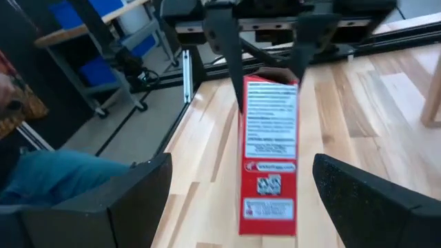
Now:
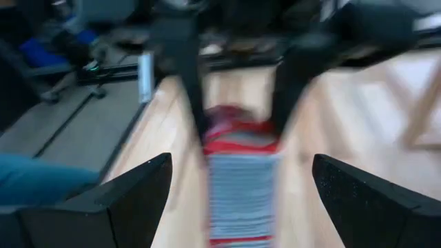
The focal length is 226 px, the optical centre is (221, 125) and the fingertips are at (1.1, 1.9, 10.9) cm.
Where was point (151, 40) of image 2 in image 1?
[203, 27]
